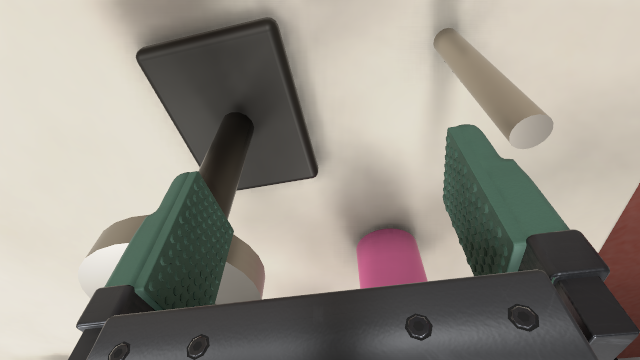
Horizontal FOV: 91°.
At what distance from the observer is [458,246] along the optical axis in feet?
1.445

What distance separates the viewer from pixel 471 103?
0.299 meters

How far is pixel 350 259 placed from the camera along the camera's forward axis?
46.1 cm

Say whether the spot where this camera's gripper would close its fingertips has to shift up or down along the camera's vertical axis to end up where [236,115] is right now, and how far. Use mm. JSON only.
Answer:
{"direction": "up", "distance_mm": 59}

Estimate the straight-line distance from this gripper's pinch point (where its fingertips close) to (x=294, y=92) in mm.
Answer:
165

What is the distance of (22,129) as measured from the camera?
318mm

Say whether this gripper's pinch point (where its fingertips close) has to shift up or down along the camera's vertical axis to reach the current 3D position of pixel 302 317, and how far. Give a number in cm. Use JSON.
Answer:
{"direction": "down", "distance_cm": 2.5}

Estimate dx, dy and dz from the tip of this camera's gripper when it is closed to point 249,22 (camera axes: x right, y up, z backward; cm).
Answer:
(-5.6, 12.2, -11.0)

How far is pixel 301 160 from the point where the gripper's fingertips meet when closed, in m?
0.189

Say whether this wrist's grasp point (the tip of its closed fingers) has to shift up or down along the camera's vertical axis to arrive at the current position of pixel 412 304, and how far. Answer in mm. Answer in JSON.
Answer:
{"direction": "down", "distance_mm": 21}

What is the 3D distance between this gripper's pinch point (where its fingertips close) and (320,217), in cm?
27.5

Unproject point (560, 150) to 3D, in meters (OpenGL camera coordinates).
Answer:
(0.253, 0.031, -0.334)

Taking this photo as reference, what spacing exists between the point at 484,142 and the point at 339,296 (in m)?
0.070

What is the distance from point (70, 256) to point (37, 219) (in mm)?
79

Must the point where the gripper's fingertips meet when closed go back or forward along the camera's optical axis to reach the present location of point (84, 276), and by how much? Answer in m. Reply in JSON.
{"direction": "forward", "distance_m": 0.022}

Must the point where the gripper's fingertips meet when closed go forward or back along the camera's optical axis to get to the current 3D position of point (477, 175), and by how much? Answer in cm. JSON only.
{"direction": "back", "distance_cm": 3.9}

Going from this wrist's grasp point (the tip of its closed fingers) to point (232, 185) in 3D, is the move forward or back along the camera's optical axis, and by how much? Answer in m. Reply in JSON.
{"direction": "forward", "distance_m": 0.092}

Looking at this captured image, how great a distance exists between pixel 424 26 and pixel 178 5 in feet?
0.635

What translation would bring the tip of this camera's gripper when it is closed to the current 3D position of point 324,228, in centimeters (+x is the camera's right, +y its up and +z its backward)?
(0.4, -6.1, -28.5)

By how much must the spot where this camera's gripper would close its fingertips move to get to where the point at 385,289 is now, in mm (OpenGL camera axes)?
(11, -20, 67)
